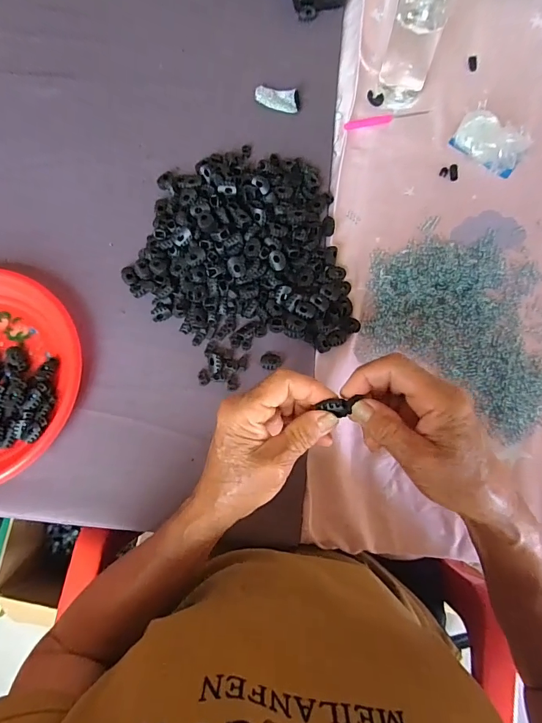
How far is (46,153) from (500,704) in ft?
2.543

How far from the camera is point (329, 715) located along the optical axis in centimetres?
20.7

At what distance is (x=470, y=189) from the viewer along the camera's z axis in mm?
498

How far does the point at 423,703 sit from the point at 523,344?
36.4 centimetres

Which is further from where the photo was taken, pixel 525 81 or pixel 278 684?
pixel 525 81

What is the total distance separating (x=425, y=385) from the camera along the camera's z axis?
251 millimetres

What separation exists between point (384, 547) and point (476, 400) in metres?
0.180

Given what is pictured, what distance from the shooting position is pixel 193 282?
42.3 cm

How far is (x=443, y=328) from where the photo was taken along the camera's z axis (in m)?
0.442

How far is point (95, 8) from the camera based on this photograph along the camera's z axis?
579mm

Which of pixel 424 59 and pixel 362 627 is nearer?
pixel 362 627

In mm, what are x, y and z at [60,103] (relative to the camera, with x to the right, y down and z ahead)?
(-252, -309, 485)

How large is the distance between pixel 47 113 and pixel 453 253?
512 mm

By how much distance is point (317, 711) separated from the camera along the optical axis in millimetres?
209

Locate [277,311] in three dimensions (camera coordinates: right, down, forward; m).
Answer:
(0.007, -0.054, 0.433)

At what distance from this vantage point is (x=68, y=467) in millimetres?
403

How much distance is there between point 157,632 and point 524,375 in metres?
0.412

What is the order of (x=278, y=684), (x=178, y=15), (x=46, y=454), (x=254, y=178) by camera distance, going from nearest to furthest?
(x=278, y=684) < (x=46, y=454) < (x=254, y=178) < (x=178, y=15)

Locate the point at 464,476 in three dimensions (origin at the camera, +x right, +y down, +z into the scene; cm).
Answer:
(11.5, 6.9, 24.1)

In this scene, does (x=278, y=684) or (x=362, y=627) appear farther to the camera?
(x=362, y=627)

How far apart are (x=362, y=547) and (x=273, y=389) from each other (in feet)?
0.759

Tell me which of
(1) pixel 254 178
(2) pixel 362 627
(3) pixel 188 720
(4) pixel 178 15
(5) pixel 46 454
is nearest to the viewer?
(3) pixel 188 720

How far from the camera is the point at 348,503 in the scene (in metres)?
0.406
